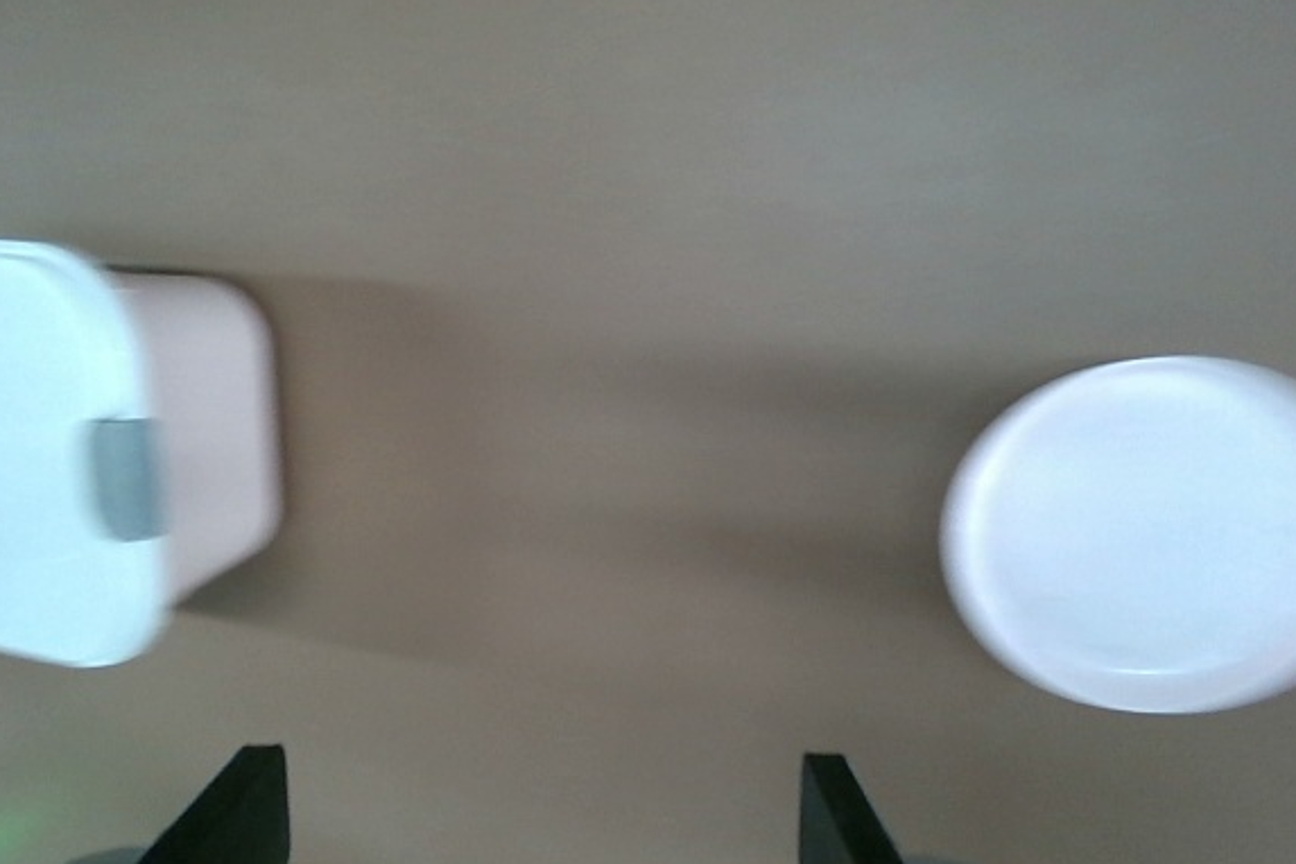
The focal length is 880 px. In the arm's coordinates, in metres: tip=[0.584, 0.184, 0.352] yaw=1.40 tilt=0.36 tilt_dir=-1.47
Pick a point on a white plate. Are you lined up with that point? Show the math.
White plate: at (1134, 528)
Where the gripper would land: (801, 432)
Offset right in the image ≈ 0.171 m
Offset up in the image ≈ -0.042 m
Image right, in the arm's axes = (cos(yaw), sin(yaw)) = (cos(1.40), sin(1.40)) = (0.170, 0.985)
Image up, in the arm's axes = (-sin(yaw), cos(yaw)) = (-0.985, 0.170)
Move = offset right * image right + offset up * image up = 0.171 * (0.170, 0.985) + (-0.042) * (-0.985, 0.170) = (0.070, 0.161) m
New position = tip + move = (0.584, 0.184) + (0.070, 0.161) = (0.654, 0.345) m
Length of the move = sqrt(0.070^2 + 0.161^2) = 0.176 m
Lined up (within 0.02 m)? 0.176 >= 0.02, so no
